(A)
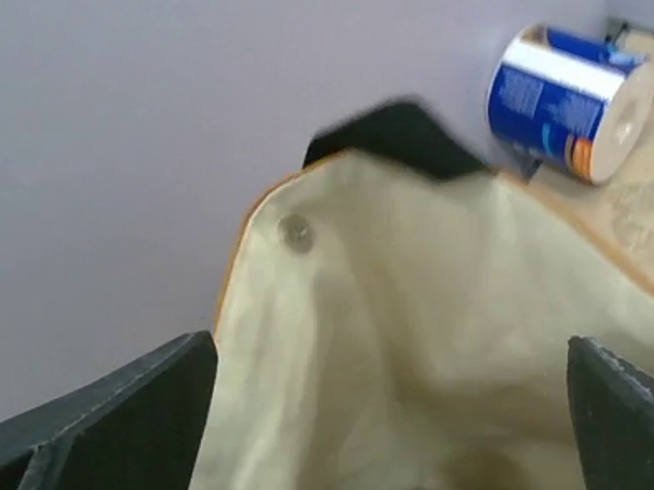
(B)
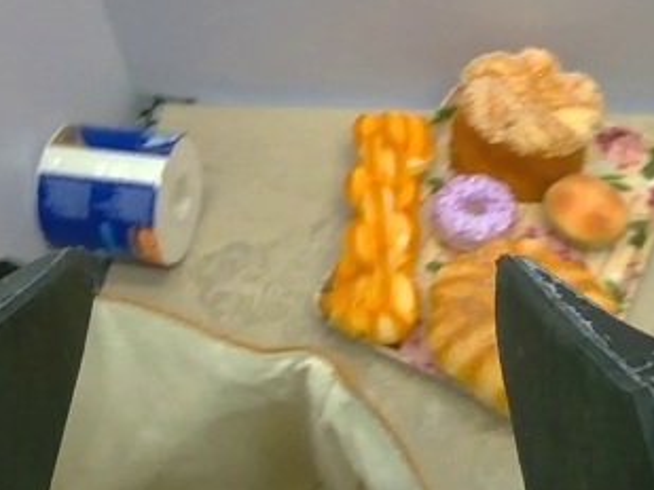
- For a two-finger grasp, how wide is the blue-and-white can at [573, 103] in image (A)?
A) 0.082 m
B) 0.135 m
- B)
